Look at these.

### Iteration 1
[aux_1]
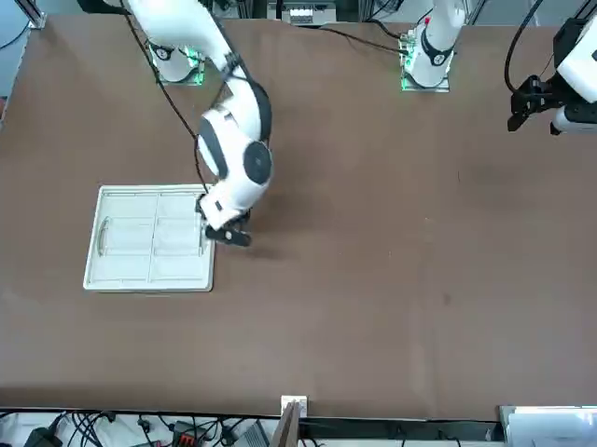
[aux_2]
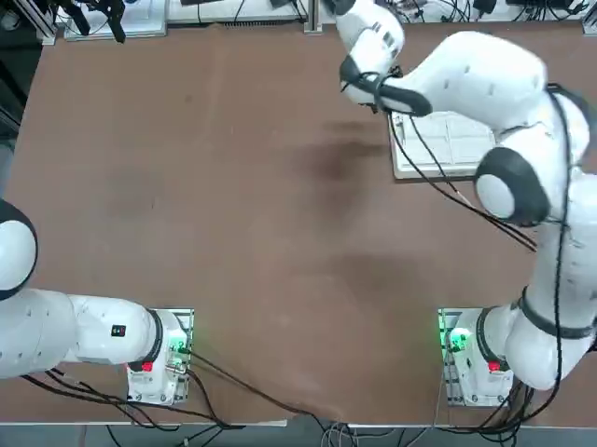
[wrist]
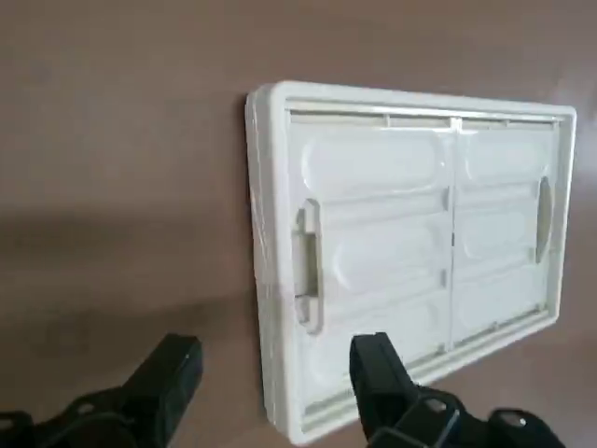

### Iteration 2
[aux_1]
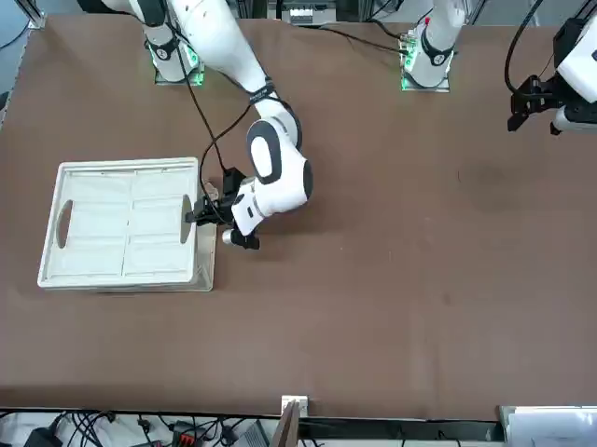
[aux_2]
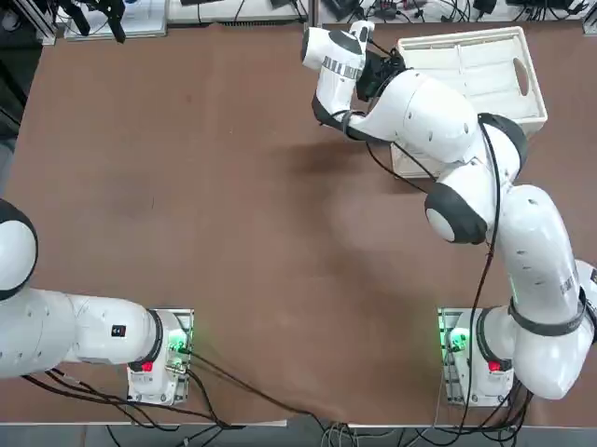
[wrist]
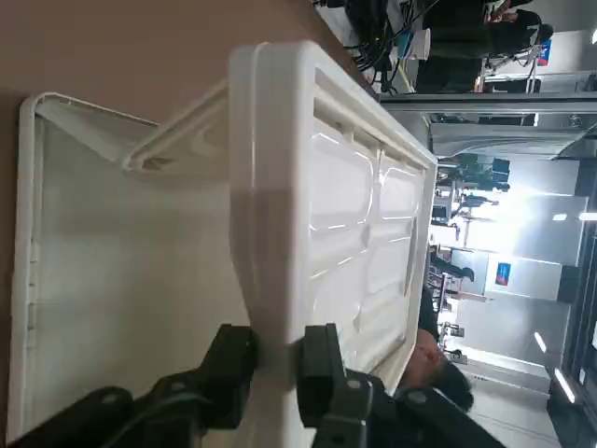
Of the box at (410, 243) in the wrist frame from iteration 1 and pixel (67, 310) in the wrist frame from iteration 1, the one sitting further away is the box at (410, 243) in the wrist frame from iteration 1.
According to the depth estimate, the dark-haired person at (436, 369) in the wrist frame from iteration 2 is 126 cm from the camera.
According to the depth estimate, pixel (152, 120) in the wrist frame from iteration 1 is 25 cm from the camera.
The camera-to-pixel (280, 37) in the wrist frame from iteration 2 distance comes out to 53 cm.
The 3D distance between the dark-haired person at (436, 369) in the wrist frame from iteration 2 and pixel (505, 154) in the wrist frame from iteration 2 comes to 682 cm.
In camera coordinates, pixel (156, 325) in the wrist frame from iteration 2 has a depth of 38 cm.
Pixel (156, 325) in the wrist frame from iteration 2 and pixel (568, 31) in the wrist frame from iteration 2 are 729 cm apart.
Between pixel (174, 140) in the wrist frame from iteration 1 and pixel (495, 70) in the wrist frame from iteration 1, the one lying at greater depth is pixel (495, 70) in the wrist frame from iteration 1.
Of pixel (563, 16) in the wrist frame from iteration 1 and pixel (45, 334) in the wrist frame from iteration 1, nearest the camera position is pixel (45, 334) in the wrist frame from iteration 1.
